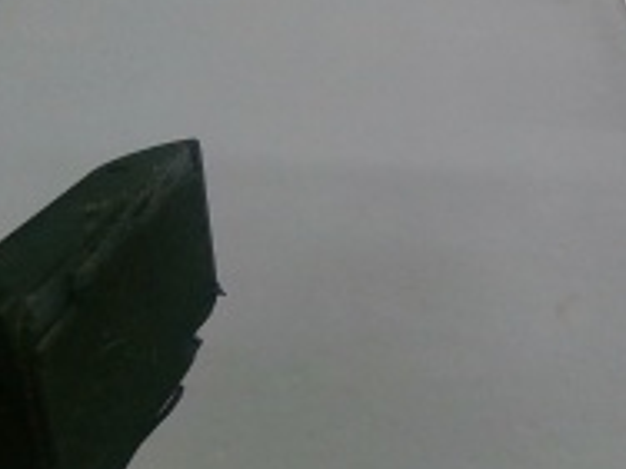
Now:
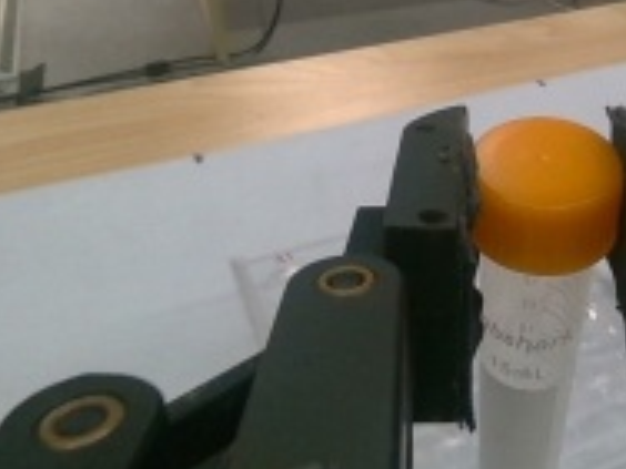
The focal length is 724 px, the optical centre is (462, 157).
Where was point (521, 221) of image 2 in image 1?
moved
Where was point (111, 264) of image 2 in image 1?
out of view
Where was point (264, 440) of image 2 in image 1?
on the gripper
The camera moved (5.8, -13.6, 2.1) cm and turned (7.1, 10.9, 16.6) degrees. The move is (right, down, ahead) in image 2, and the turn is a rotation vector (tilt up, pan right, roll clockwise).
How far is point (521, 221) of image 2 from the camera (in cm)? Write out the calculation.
Match in image 1: it moved, so can't triangulate
Depth ~ 9.1 cm
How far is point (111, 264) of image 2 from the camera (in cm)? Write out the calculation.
Match in image 1: out of view, so can't triangulate
Depth ~ 30.6 cm
